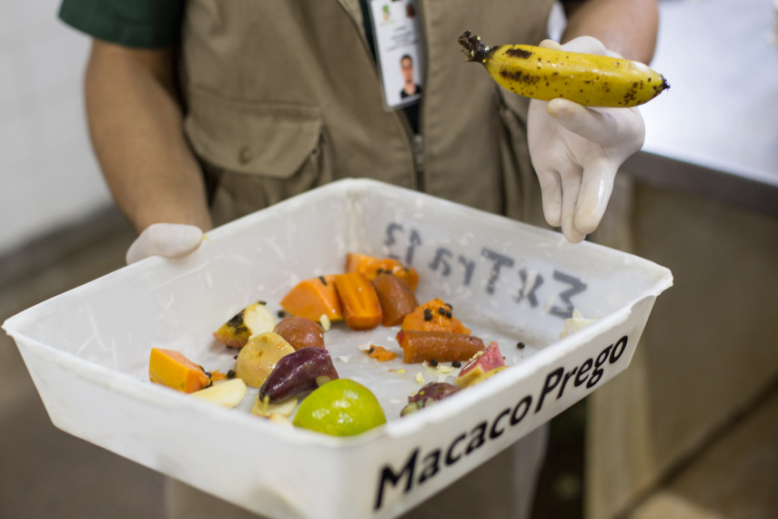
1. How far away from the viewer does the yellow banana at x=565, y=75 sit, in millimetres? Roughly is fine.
775 millimetres
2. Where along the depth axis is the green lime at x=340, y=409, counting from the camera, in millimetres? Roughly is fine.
734 millimetres
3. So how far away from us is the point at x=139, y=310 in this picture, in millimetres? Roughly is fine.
860 millimetres
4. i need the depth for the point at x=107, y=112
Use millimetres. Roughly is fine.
1065 millimetres
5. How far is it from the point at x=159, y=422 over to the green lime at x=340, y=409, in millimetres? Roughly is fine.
114 millimetres
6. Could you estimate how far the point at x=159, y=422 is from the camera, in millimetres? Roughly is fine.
707 millimetres
